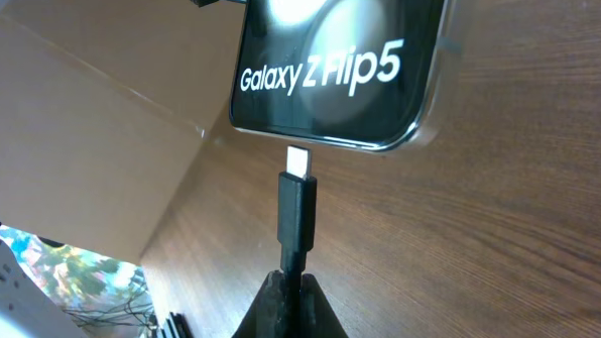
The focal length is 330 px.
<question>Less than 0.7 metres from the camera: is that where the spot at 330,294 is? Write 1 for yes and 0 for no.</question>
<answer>1</answer>
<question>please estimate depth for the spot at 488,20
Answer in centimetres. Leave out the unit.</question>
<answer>38.1</answer>
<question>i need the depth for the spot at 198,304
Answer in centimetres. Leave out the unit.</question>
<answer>55.8</answer>
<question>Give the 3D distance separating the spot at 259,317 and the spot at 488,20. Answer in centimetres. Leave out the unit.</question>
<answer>43.9</answer>
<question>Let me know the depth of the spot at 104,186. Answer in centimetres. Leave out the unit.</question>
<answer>80.1</answer>
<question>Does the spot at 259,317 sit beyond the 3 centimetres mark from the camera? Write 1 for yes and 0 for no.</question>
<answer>1</answer>
